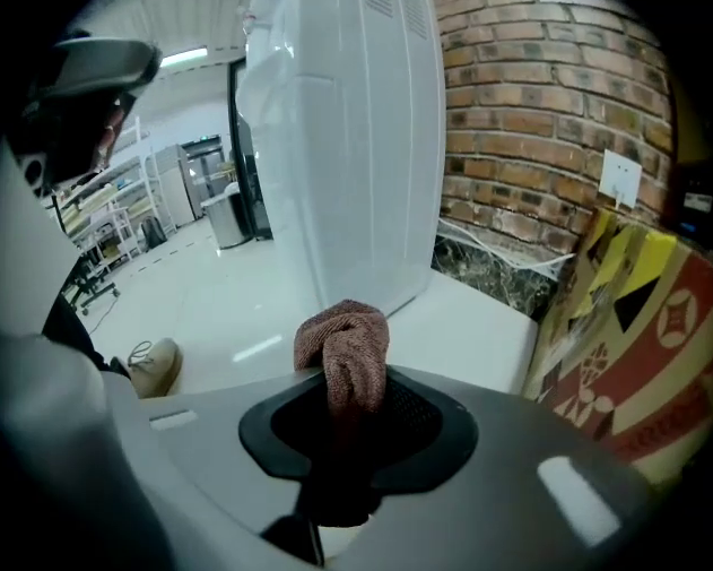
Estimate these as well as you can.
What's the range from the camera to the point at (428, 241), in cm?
Looking through the camera, the point at (428, 241) is about 34.7cm away.
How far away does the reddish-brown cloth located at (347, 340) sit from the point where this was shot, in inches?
The camera sees the reddish-brown cloth located at (347, 340) at a depth of 3.5in.
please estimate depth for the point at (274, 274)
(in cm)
The point at (274, 274) sits 57.3cm from the camera.
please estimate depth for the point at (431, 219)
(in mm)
The z-distance from the camera to the point at (431, 219) is 314mm.
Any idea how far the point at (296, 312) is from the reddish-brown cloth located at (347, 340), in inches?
The actual distance between the point at (296, 312) and the reddish-brown cloth located at (347, 340) is close to 14.1in.
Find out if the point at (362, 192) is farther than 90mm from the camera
yes
